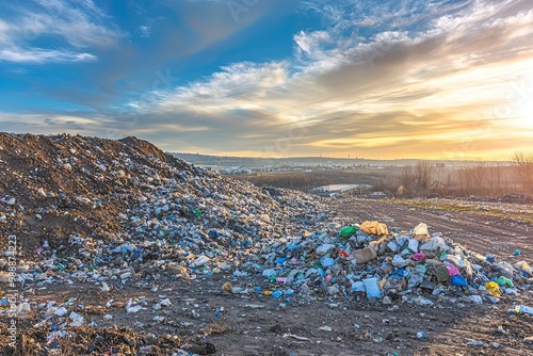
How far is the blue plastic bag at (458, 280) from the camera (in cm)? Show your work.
Edge pixels: (450, 280), (466, 280)
True span ≈ 27.0 cm
Span in pixels = 466 − 450 = 16 px
Focal length ≈ 340 px
Distance = focal length × true span / span in pixels = 340 × 27.0 / 16 = 573.8 cm
